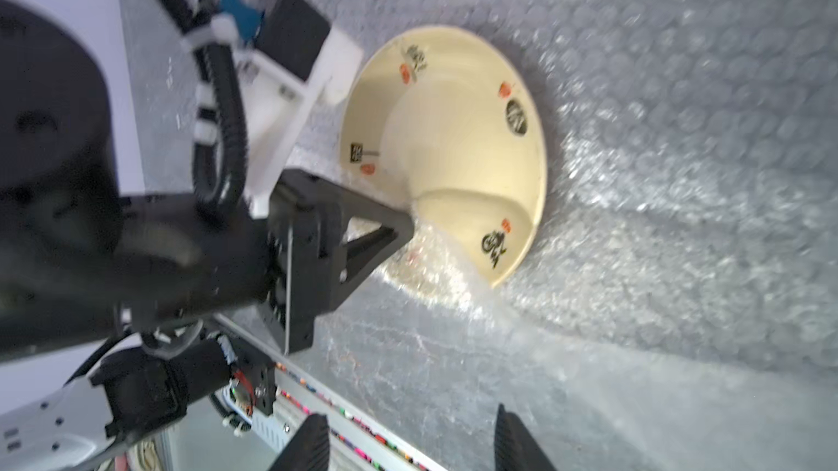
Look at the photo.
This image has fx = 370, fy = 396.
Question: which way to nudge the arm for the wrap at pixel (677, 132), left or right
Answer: Looks like right.

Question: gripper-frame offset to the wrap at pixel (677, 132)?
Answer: Move 11.6 centimeters to the right, 5.2 centimeters up and 9.7 centimeters forward.

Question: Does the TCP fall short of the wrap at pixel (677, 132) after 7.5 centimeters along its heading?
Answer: Yes

